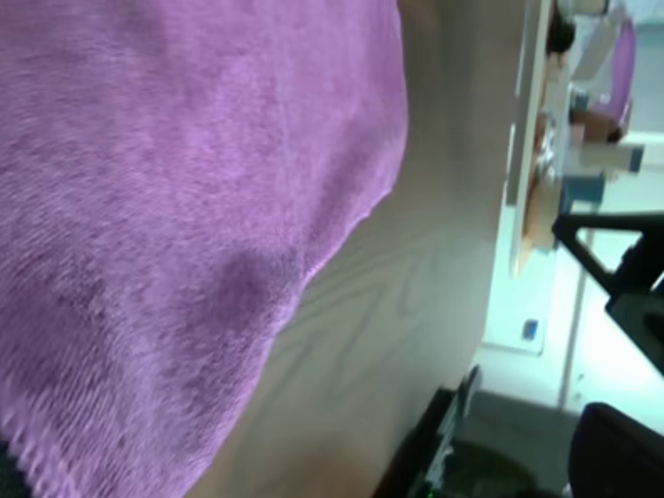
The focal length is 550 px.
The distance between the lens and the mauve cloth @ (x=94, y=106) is 13.4cm.
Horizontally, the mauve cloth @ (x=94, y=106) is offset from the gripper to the left.
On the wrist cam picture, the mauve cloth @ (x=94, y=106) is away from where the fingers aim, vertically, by 4.2cm up.
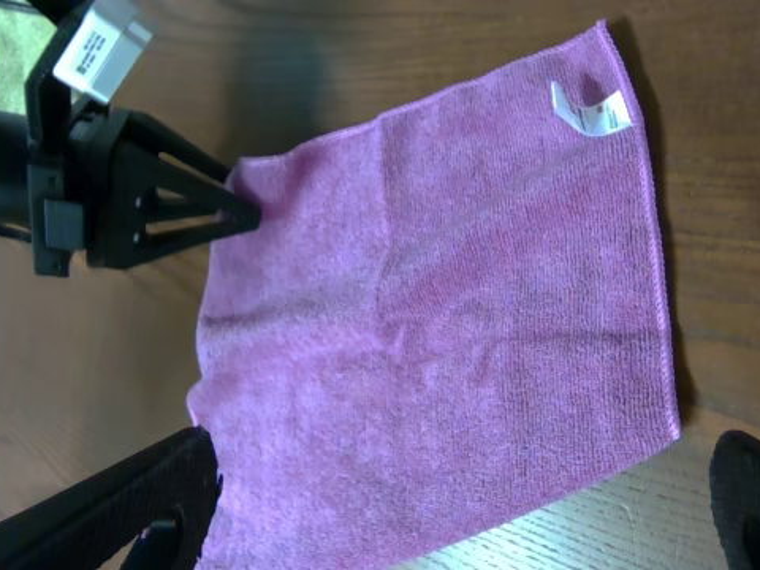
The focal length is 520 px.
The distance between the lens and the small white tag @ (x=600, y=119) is 22.9cm.
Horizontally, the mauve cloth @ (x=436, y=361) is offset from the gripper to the left.
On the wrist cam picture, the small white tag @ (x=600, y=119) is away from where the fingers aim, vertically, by 4.2cm up.
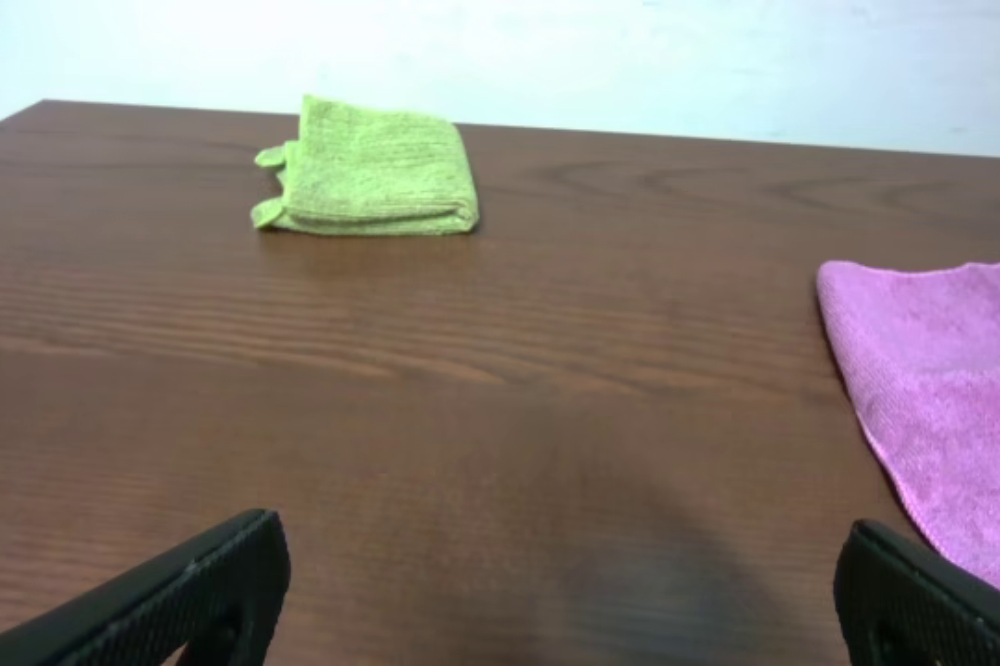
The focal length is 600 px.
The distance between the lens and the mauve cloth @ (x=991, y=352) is 35.2cm.
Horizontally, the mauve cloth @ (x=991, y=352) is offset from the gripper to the right.
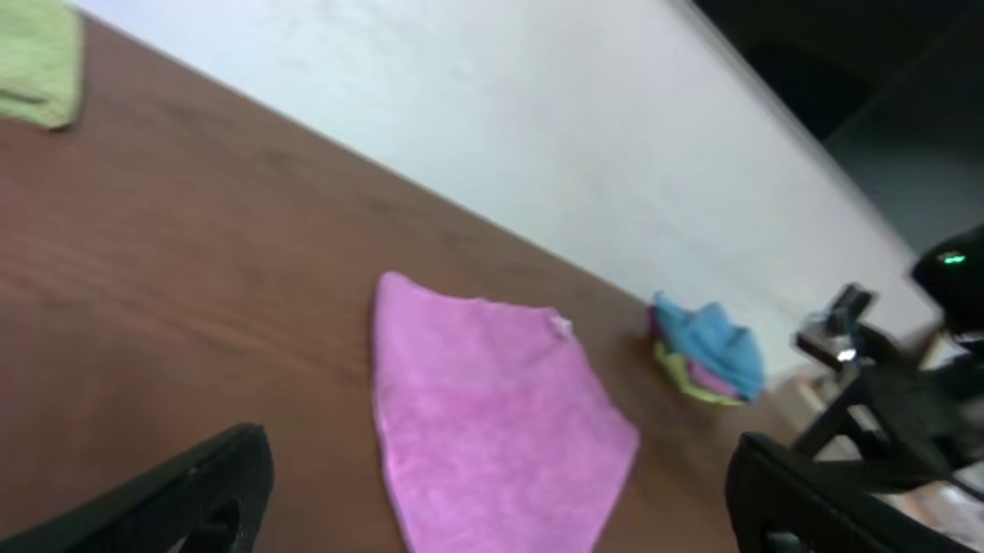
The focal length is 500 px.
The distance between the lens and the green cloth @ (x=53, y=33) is 34.4cm.
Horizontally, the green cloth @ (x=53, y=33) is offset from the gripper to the left.
